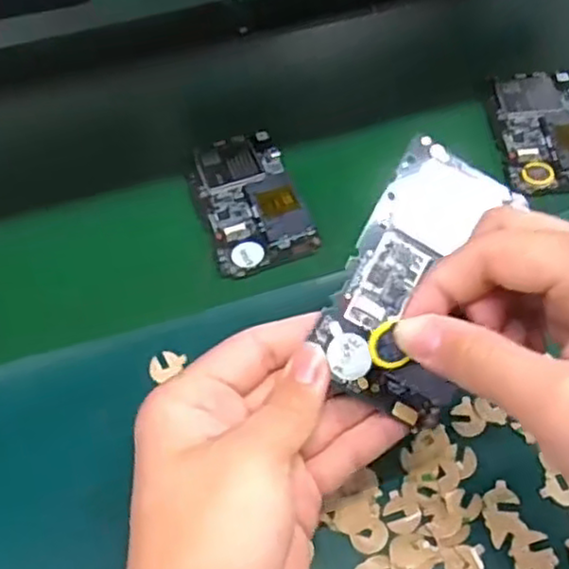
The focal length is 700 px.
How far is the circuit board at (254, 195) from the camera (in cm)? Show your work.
Edges: (227, 138), (274, 266)
True size ≈ 9.2 cm
Size in pixels = √((274 - 227)² + (266 - 138)²) = 136 px
Depth = focal length · true size / size in pixels = 700 · 9.2 / 136 = 47.4 cm
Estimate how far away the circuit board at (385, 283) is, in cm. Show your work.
Edges: (482, 171), (364, 402)
True size ≈ 11.6 cm
Size in pixels = √((482 - 364)² + (402 - 171)²) = 259 px
Depth = focal length · true size / size in pixels = 700 · 11.6 / 259 = 31.4 cm
